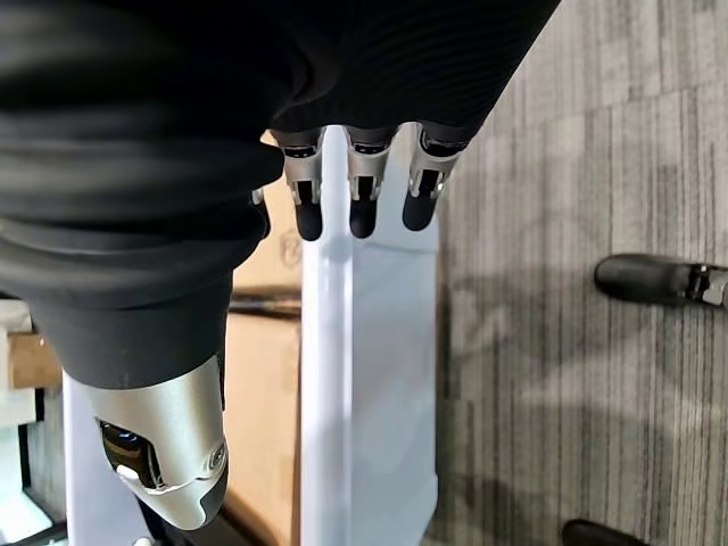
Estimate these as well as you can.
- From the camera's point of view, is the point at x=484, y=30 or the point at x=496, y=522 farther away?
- The point at x=496, y=522.
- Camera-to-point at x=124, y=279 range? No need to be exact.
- 5 cm.
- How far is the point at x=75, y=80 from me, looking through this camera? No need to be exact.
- 4 cm.
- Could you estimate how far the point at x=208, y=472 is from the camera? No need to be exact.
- 9 cm.
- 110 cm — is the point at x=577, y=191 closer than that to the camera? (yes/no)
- Yes.
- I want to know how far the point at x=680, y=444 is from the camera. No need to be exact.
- 48 cm.
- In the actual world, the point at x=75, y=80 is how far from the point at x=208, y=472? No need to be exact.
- 8 cm.
